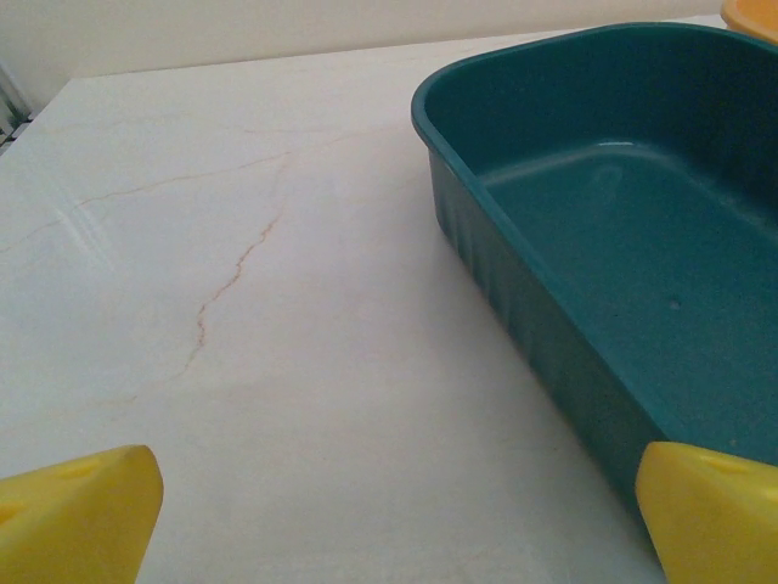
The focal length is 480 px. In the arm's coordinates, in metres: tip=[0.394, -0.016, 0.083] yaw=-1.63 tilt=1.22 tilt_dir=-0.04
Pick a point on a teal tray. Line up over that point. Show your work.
Teal tray: pixel (603, 158)
Spot straight below the gripper: (411, 566)
Gap right in the picture ≈ 0.112 m
Gap up in the picture ≈ 0.197 m
Picture right, in the arm's axes = (cos(yaw), sin(yaw)) = (cos(-1.63), sin(-1.63)) = (-0.059, -0.998)
Picture up, in the arm's axes = (-sin(yaw), cos(yaw)) = (0.998, -0.059)
Move = gap right * picture right + gap up * picture up = 0.112 * (-0.059, -0.998) + 0.197 * (0.998, -0.059) = (0.190, -0.123) m
New position = tip + move = (0.394, -0.016) + (0.190, -0.123) = (0.584, -0.139) m
Length of the move = sqrt(0.190^2 + (-0.123)^2) = 0.226 m
Already lined up (within 0.02 m)? 0.226 >= 0.02, so no
